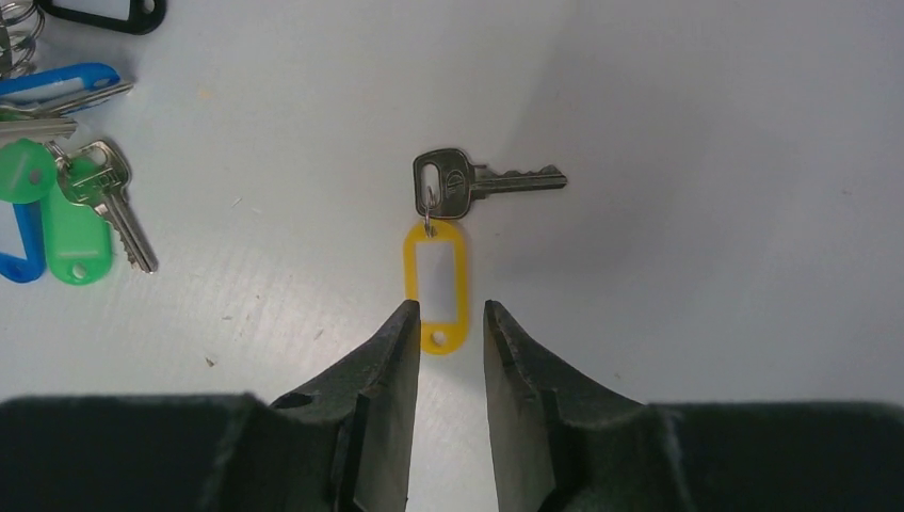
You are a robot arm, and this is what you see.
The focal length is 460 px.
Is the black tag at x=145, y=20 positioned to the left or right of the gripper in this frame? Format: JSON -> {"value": "left"}
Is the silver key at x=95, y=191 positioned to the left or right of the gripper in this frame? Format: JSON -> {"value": "left"}
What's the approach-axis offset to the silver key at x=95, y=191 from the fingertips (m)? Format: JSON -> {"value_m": 0.046}
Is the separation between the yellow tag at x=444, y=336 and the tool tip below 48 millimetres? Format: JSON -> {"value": true}
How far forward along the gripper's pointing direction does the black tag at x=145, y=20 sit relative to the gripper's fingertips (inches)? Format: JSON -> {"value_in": 3.5}
